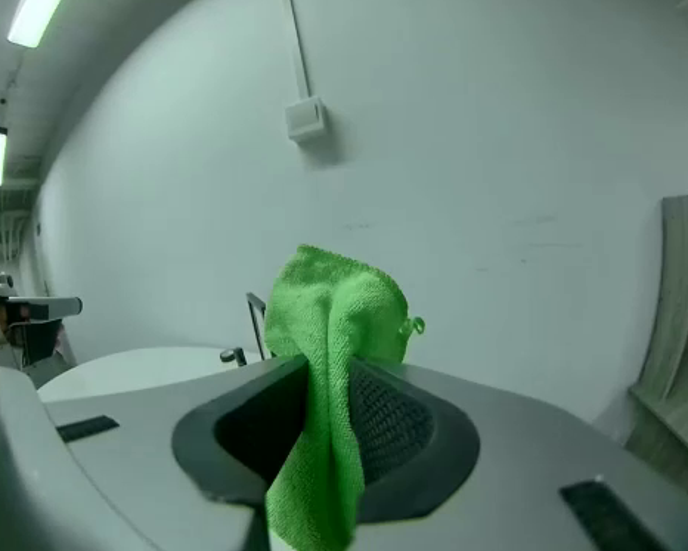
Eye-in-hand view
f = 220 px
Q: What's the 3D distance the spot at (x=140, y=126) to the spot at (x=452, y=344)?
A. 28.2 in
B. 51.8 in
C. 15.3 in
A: B
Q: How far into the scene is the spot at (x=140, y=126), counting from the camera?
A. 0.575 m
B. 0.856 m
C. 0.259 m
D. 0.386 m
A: A
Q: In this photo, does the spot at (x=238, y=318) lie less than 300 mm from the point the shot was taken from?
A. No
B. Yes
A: A
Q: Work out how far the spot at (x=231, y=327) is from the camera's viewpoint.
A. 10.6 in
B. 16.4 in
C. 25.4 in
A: C
